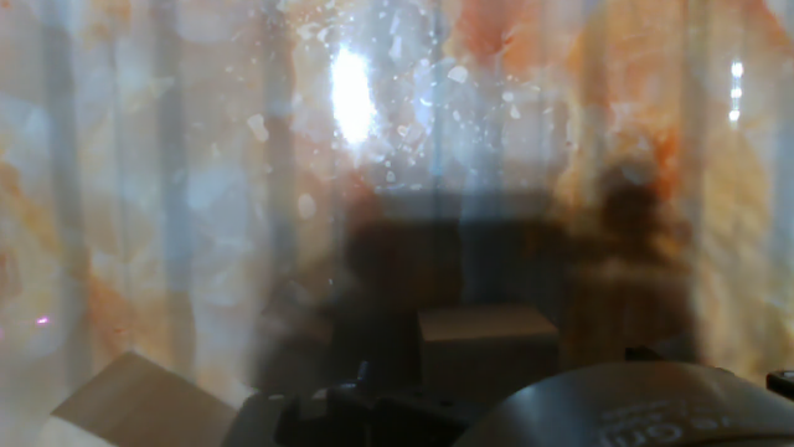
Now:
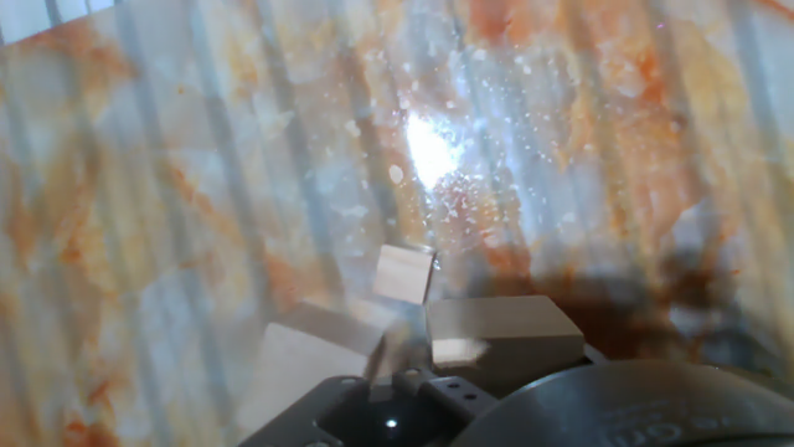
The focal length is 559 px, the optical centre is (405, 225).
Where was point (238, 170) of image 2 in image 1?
[72, 144]
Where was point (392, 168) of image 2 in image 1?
[303, 197]
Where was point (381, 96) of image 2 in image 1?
[310, 92]
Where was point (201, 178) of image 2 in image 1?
[12, 141]
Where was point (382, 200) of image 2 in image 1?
[280, 239]
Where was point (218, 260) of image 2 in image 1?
[16, 266]
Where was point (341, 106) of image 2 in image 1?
[249, 91]
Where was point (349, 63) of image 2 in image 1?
[273, 33]
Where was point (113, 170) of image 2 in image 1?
out of view
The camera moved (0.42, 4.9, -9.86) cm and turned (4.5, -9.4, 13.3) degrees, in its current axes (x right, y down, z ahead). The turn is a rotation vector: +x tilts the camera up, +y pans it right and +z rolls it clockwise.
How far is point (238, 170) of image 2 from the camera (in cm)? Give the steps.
In image 1: (72, 144)
Lens distortion: small
Without the rotation = (72, 144) rotated by (-4.5, 9.4, -13.3) degrees = (182, 255)
Disparity in y = 255 - 170 = 85 px
Pixels from centre = 255 - 225 = 30 px
Depth = (focal length * move down - pixels from centre * move ahead) / disparity = (559 * 4.9 - 30 * (-9.86)) / 85 = (2739.1 - (-295.8)) / 85 = 3034.9 / 85 = 35.7 cm
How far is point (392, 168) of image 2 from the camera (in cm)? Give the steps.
In image 1: (303, 197)
Lens distortion: small
Without the rotation = (303, 197) rotated by (-4.5, 9.4, -13.3) degrees = (396, 254)
Disparity in y = 254 - 168 = 86 px
Pixels from centre = 254 - 225 = 29 px
Depth = (focal length * move down - pixels from centre * move ahead) / disparity = (559 * 4.9 - 29 * (-9.86)) / 86 = (2739.1 - (-285.94)) / 86 = 3025.04 / 86 = 35.2 cm
